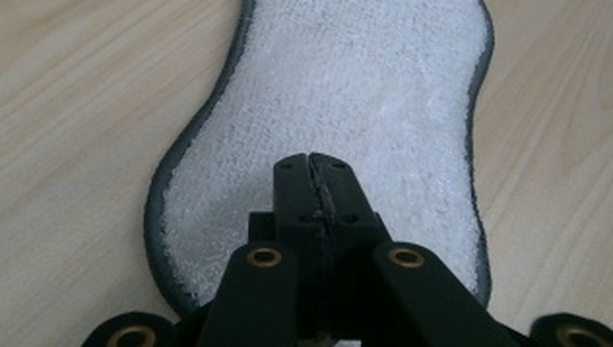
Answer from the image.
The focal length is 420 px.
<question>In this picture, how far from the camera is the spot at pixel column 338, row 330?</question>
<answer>~8.0 cm</answer>
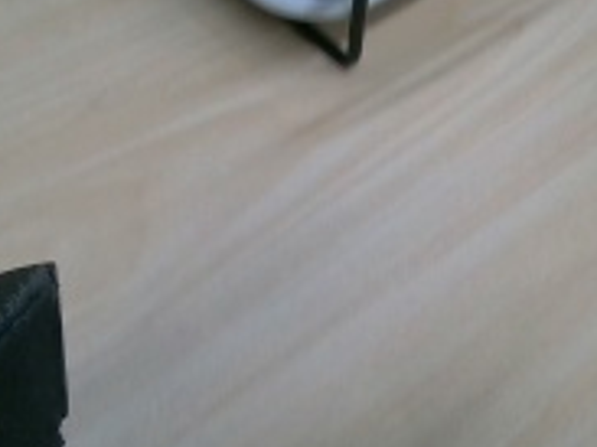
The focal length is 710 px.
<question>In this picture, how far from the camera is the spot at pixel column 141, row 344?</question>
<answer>~16.6 cm</answer>
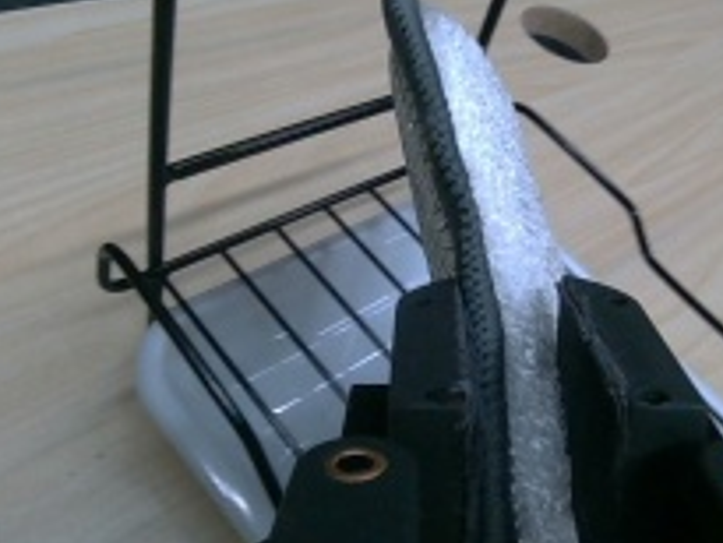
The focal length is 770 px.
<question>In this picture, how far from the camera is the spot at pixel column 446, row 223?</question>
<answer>~12.6 cm</answer>
